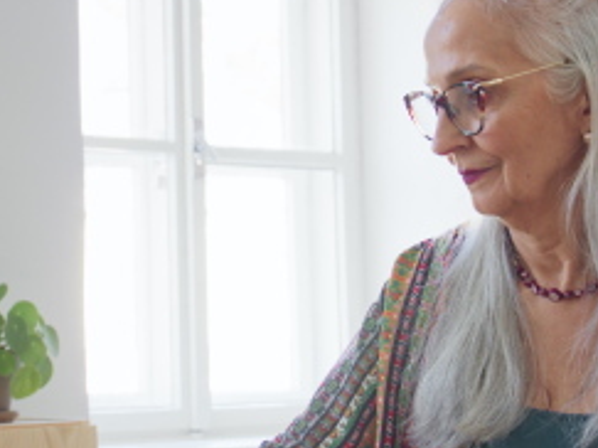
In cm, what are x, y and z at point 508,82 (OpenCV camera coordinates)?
(23, -16, 169)

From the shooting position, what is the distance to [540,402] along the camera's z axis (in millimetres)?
1697

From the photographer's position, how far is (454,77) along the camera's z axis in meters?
1.69

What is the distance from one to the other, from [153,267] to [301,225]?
1.83 feet

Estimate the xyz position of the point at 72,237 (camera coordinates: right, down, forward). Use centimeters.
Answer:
(-49, 3, 321)

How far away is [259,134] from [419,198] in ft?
1.65

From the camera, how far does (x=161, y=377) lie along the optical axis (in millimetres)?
4098

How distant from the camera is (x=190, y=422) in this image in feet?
13.4

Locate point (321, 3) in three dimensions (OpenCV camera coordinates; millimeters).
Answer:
(65, -656, 4502)

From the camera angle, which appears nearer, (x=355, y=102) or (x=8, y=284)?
(x=8, y=284)

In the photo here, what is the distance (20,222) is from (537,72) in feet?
5.57

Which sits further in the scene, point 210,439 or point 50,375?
point 210,439

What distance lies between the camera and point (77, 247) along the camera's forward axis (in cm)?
322

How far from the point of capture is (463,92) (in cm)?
169

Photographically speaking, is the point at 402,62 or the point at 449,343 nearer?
the point at 449,343

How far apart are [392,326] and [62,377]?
4.92ft

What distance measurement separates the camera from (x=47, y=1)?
3.24 metres

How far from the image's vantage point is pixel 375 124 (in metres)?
4.43

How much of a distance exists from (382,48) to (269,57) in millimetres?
332

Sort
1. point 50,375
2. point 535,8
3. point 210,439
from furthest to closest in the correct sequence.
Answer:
point 210,439 > point 50,375 > point 535,8

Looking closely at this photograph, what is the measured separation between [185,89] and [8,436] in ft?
5.26

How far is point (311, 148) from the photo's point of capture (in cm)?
444

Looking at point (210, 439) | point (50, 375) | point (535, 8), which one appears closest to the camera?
point (535, 8)
